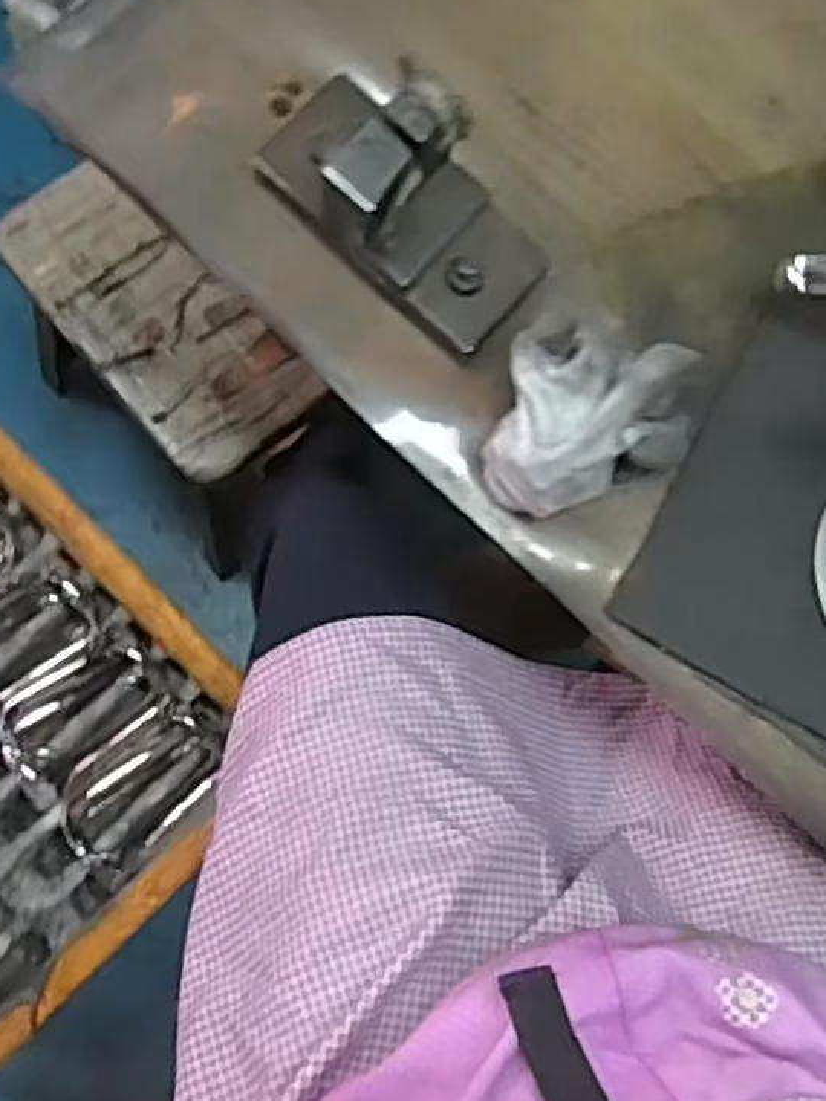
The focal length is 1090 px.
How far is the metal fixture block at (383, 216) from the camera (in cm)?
47.4
